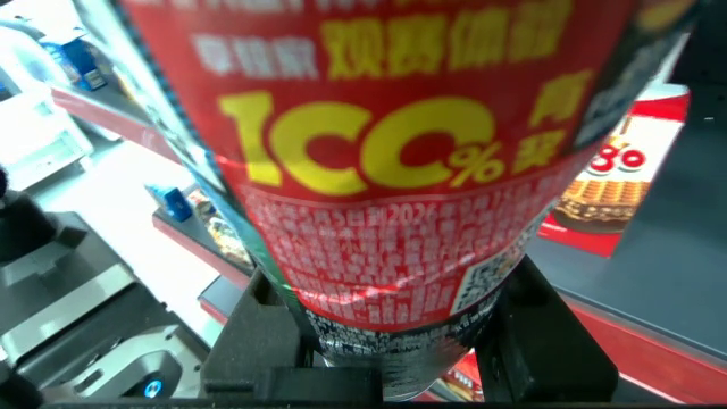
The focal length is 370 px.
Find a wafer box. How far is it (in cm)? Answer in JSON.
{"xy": [596, 208], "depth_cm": 27.4}
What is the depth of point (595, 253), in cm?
30.2
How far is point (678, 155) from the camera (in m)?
0.363
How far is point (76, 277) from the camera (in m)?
0.494
